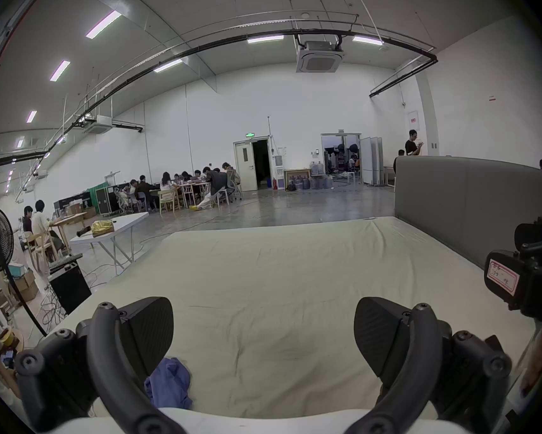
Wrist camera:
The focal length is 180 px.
The distance between the camera and the spot at pixel (404, 171) comes out to 1.11 m.
The direct distance between the spot at pixel (121, 221) and the spot at pixel (211, 64) works out to 7.07 m.
Of the spot at pixel (121, 221) and the spot at pixel (174, 187), the one with the larger depth is the spot at pixel (174, 187).
The distance between the camera and the spot at pixel (202, 84) comes out to 5.93 m.
From the lens, the spot at pixel (179, 159) is about 6.90 m away.
